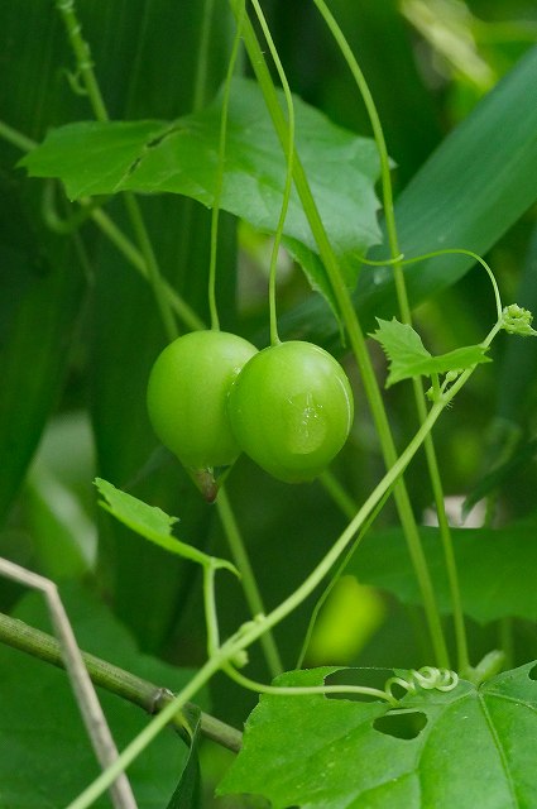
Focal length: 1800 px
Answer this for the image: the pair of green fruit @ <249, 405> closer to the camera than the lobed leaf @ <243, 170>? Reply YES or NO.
YES
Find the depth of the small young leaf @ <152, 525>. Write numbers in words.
Seventeen centimetres
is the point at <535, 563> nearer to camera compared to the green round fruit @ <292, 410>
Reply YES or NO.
NO
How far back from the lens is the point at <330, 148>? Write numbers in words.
Twenty-four centimetres
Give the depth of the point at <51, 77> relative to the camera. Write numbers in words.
Twenty-seven centimetres
